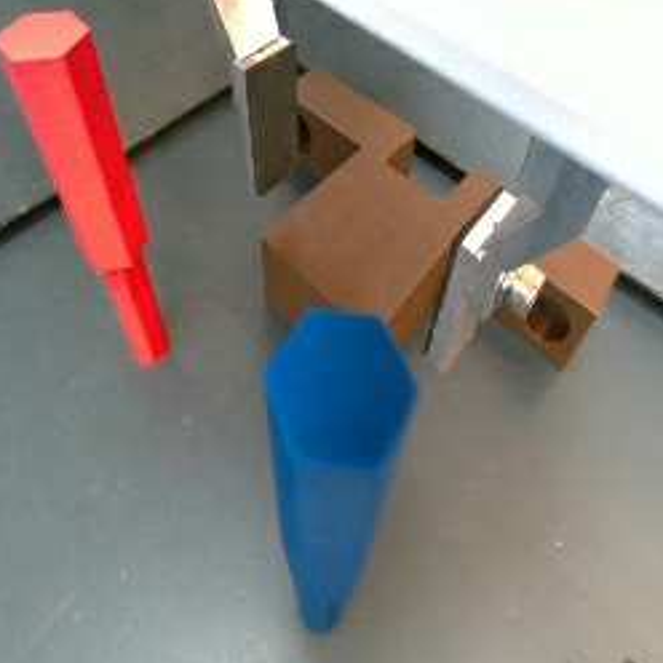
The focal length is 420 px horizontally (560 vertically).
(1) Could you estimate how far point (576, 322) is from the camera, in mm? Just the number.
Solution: 174
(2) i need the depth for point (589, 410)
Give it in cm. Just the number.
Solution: 18.0
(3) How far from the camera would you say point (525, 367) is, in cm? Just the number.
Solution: 18.9
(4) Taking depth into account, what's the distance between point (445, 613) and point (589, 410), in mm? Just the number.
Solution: 95
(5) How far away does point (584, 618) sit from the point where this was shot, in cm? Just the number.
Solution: 14.1
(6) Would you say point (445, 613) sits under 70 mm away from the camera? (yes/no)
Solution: No
